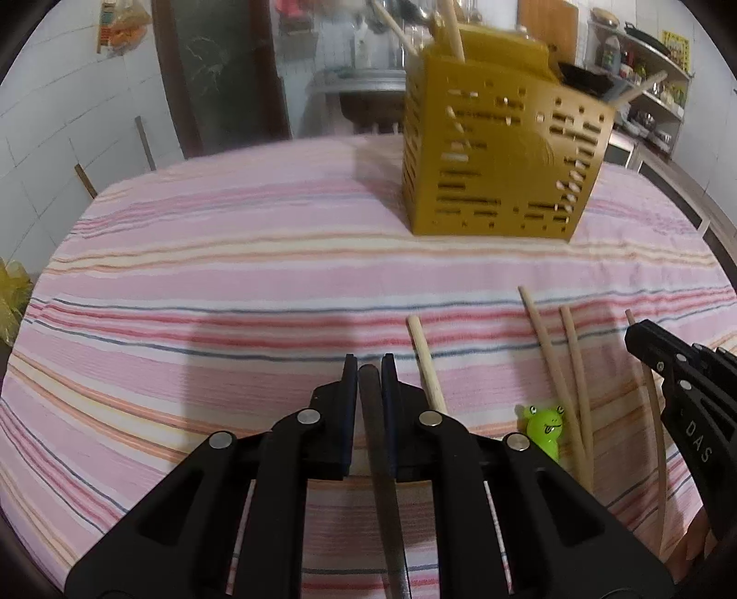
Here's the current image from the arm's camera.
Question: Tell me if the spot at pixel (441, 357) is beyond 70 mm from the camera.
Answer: Yes

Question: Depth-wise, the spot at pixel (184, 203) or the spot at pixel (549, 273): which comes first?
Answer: The closer one is the spot at pixel (549, 273).

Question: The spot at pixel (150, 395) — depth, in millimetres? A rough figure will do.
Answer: Its depth is about 123 mm.

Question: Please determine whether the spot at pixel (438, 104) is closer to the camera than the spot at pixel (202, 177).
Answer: Yes

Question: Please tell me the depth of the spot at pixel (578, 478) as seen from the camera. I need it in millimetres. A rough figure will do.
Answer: Its depth is about 91 mm.

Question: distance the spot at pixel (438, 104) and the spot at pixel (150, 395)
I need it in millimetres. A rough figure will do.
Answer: Straight line: 238 mm.

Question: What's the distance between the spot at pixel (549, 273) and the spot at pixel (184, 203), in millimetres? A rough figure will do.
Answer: ~343 mm

